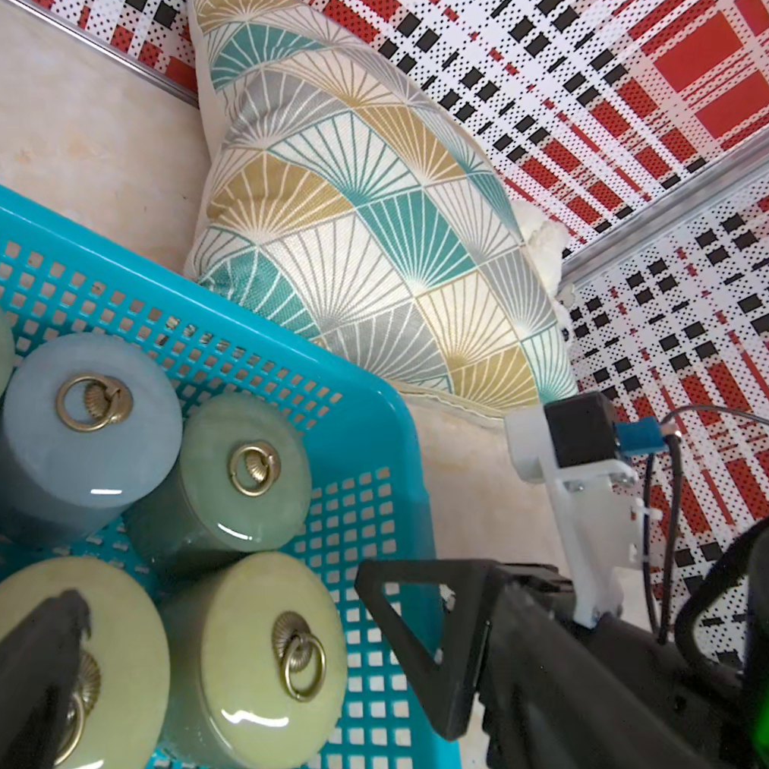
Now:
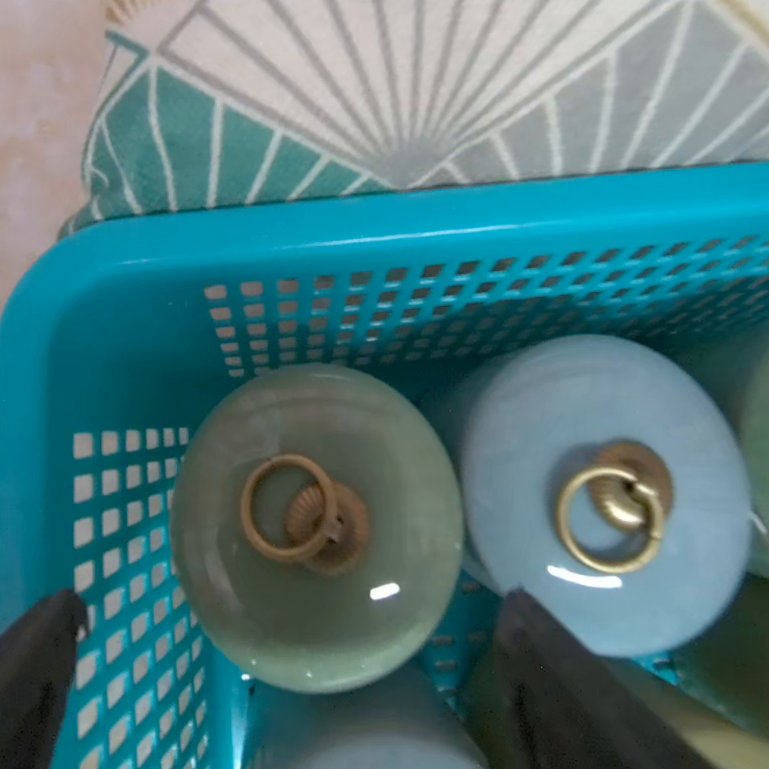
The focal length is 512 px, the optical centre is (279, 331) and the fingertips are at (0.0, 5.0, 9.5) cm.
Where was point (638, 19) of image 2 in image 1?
[399, 303]
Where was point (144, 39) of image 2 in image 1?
[253, 239]
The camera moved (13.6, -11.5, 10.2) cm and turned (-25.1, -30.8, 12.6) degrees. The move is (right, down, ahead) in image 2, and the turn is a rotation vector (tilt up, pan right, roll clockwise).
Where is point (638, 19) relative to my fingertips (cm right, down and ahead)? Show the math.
Same point in image 1: (399, 303)
Lens distortion: small
Corrected for the turn = (399, 303) rotated by (25.1, 30.8, -12.6) degrees = (791, -100)
Parallax in x = 791 − 638 = 153 px
Pixels from centre = 791 − 279 = 512 px
Depth = (focal length × move right − pixels from centre × move ahead) ÷ parallax = (512 × 13.6 − 512 × 10.2) ÷ 153 = (6963.2 − 5222.4) ÷ 153 = 1740.8 ÷ 153 = 11.4 cm
Right of the camera ≈ 8.0 cm
Down from the camera ≈ -6.5 cm
Offset = (right, down, depth) − fingertips = (8.0, -6.5, 11.4) − (0.0, 5.0, 9.5) = (8.0, -11.5, 1.9) cm
Is that point where the fingertips would close? no
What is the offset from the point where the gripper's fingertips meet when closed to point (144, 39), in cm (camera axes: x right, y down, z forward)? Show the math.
Same point in image 1: (253, 239)
Lens distortion: small
Corrected for the turn = (253, 239) rotated by (25.1, 30.8, -12.6) degrees = (520, -95)
Parallax in x = 520 − 144 = 376 px
Pixels from centre = 520 − 279 = 241 px
Depth = (focal length × move right − pixels from centre × move ahead) ÷ parallax = (512 × 13.6 − 241 × 10.2) ÷ 376 = (6963.2 − 2458.2) ÷ 376 = 4505 ÷ 376 = 12.0 cm
Right of the camera ≈ -3.2 cm
Down from the camera ≈ -6.4 cm
Offset = (right, down, depth) − fingertips = (-3.2, -6.4, 12.0) − (0.0, 5.0, 9.5) = (-3.2, -11.4, 2.5) cm
Is that point where the fingertips would close? no
